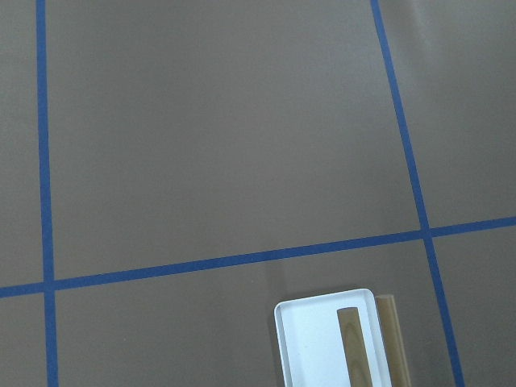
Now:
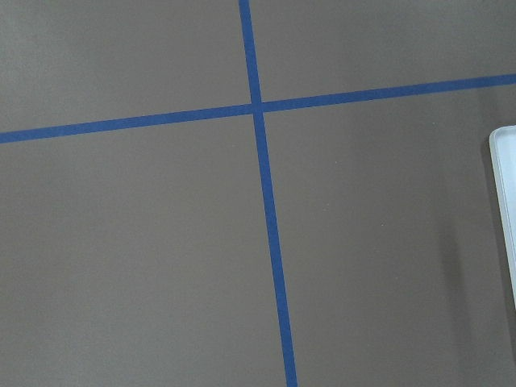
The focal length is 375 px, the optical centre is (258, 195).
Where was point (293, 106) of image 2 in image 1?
[85, 284]
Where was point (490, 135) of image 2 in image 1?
[276, 307]
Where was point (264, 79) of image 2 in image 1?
[58, 257]
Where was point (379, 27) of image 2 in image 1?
[173, 205]
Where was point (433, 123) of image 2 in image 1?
[222, 297]
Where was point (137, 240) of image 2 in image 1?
out of view
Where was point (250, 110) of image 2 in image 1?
[41, 288]
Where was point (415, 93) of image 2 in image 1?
[205, 267]
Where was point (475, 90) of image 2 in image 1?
[262, 264]
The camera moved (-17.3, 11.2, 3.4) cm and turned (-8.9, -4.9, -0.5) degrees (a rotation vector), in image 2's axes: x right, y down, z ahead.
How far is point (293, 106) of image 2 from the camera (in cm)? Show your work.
Same point in image 1: (85, 284)
Lens distortion: small
With the camera's turn undone = (85, 284) rotated by (8.9, 4.9, 0.5) degrees = (126, 221)
Disparity in x = 126 - 293 = -167 px
Pixels from centre = 126 - 258 = -132 px
Depth = (focal length * move right - pixels from centre * move ahead) / disparity = (375 * (-17.3) - (-132) * 3.4) / (-167) = (-6487.5 - (-448.8)) / (-167) = -6038.7 / (-167) = 36.2 cm
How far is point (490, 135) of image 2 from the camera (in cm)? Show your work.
Same point in image 1: (276, 307)
Lens distortion: small
With the camera's turn undone = (276, 307) rotated by (8.9, 4.9, 0.5) degrees = (307, 247)
Disparity in x = 307 - 490 = -183 px
Pixels from centre = 307 - 258 = 49 px
Depth = (focal length * move right - pixels from centre * move ahead) / disparity = (375 * (-17.3) - 49 * 3.4) / (-183) = (-6487.5 - 166.6) / (-183) = -6654.1 / (-183) = 36.4 cm
